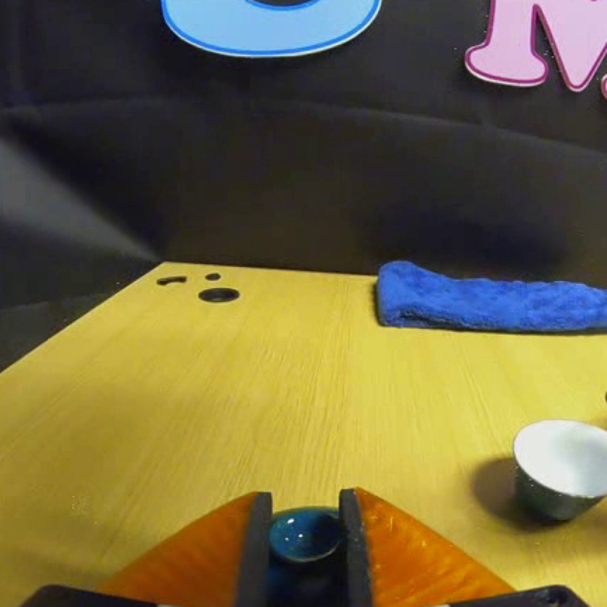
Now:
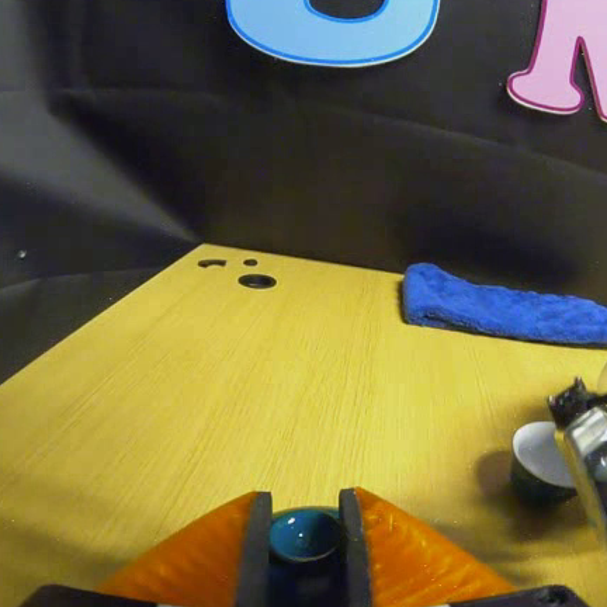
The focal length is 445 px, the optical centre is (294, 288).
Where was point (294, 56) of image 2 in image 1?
[236, 50]
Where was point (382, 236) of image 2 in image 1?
[351, 238]
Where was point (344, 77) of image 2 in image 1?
[292, 68]
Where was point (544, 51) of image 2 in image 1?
[500, 22]
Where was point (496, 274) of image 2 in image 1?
[477, 266]
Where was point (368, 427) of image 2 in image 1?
[349, 444]
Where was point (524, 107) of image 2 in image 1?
[486, 82]
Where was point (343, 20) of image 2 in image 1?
[284, 8]
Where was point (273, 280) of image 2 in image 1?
[236, 292]
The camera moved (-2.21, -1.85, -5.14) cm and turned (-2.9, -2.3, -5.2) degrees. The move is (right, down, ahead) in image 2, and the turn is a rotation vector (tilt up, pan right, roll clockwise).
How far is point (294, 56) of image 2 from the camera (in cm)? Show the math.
Match in image 1: (236, 50)
Lens distortion: too large to triangulate
Depth by eye: about 53.3 cm
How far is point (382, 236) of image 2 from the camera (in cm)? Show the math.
Match in image 1: (351, 238)
Lens distortion: too large to triangulate
Depth by eye: about 69.2 cm
